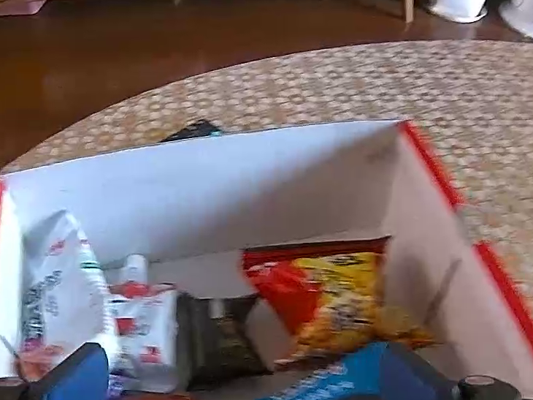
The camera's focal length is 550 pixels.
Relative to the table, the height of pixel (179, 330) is 1 inch.
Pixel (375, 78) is 0 inches above the table.
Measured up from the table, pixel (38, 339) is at 2 inches.
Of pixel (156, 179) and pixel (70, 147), pixel (156, 179) is higher.
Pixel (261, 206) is 2 inches above the table.
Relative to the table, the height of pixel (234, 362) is 1 inch.
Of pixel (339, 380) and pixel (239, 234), pixel (239, 234) is lower.
